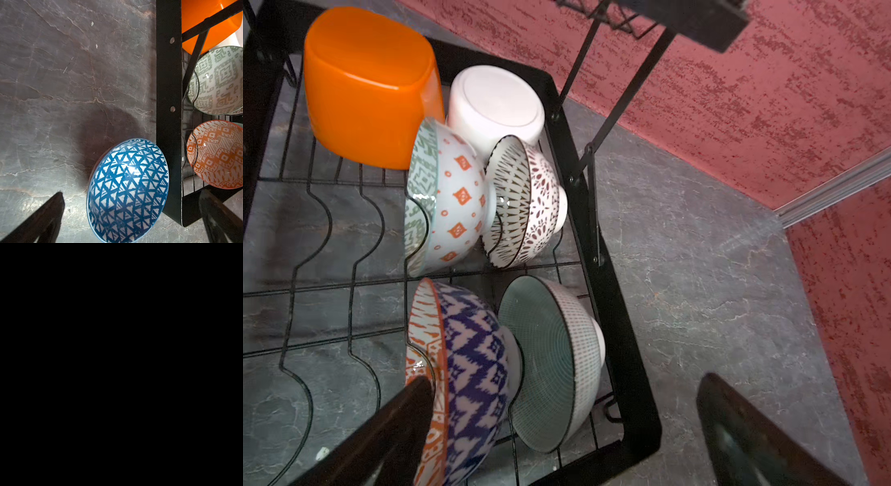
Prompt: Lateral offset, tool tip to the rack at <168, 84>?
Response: Right: 5.9 centimeters

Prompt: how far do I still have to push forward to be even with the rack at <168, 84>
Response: 14.7 centimeters

